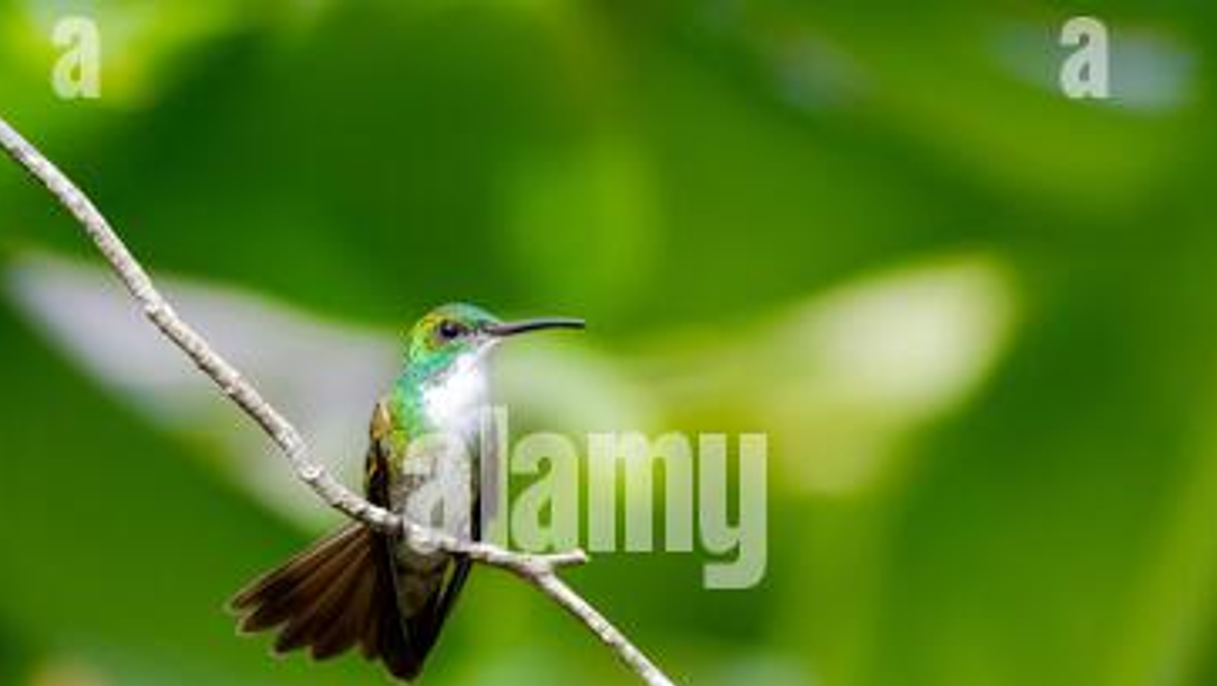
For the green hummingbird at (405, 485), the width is 1 inch.
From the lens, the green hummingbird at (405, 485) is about 32 inches away.
